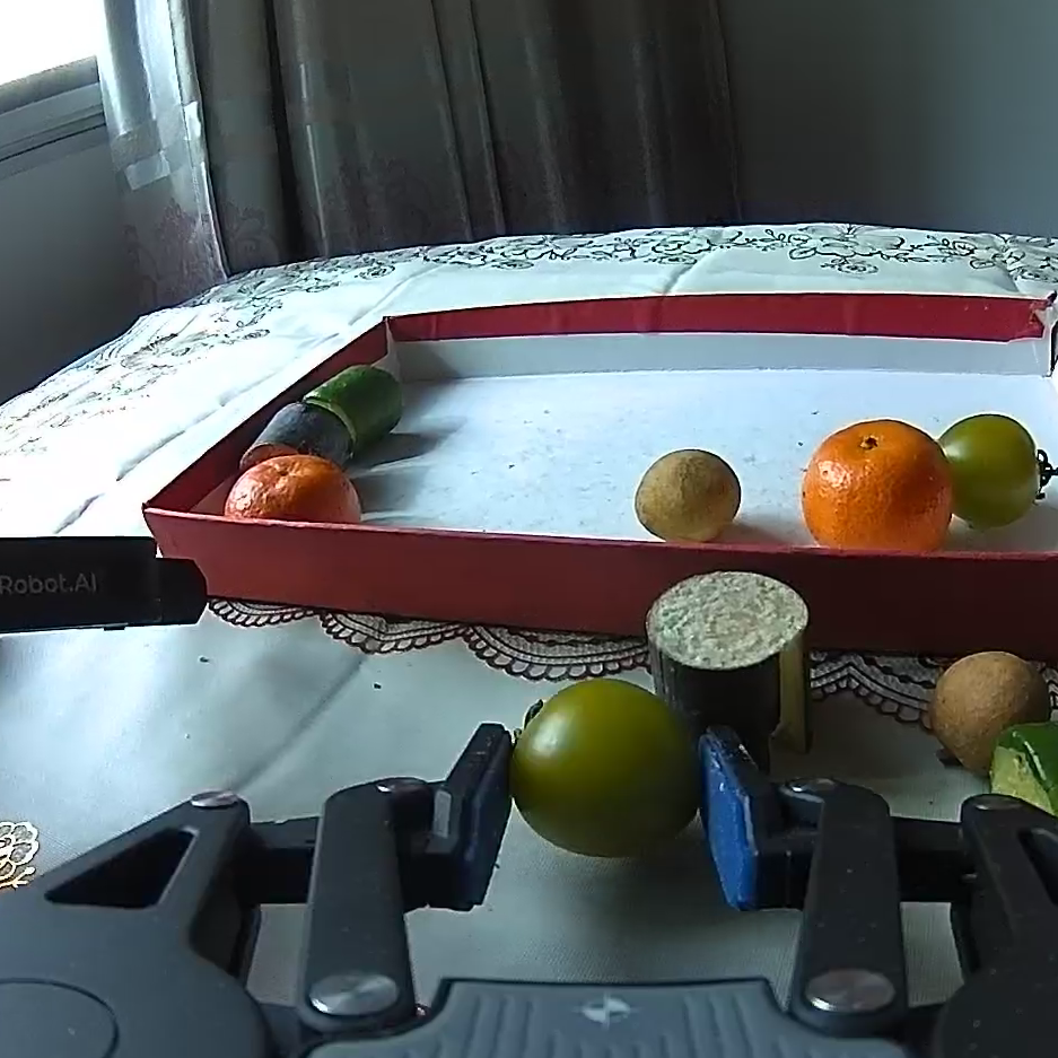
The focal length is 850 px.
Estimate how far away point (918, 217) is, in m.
1.095
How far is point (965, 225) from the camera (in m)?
1.048
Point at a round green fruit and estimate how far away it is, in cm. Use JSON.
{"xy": [602, 761], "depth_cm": 12.9}
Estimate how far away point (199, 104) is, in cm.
69.3
